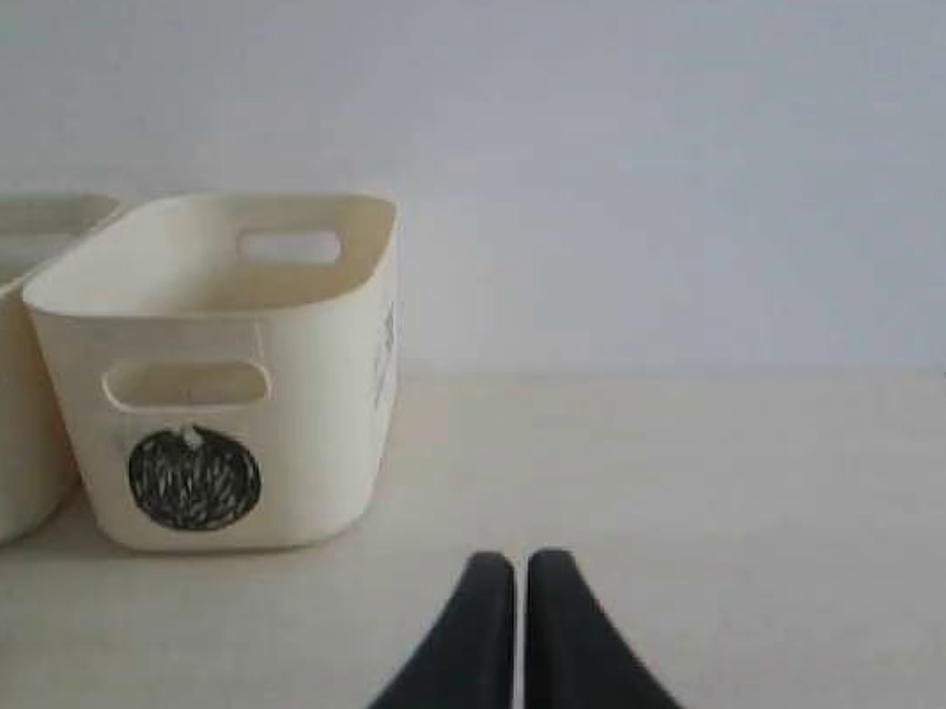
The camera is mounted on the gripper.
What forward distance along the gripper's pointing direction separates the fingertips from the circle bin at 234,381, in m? 0.337 m from the fingertips.
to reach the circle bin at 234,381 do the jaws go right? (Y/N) N
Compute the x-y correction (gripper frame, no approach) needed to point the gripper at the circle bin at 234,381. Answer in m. Move the gripper 0.153 m left and 0.092 m down.
